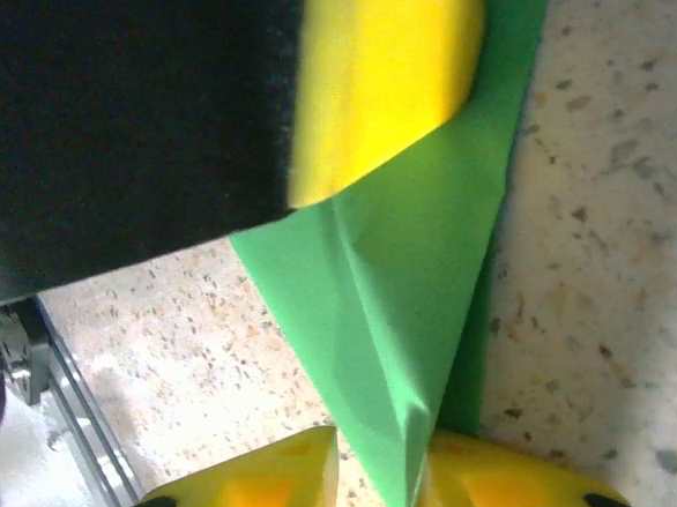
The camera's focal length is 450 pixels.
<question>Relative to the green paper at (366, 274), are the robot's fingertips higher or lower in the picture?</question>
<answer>Lower</answer>
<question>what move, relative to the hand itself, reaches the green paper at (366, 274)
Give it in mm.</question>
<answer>Left: 2 mm, then up: 40 mm, then forward: 0 mm</answer>
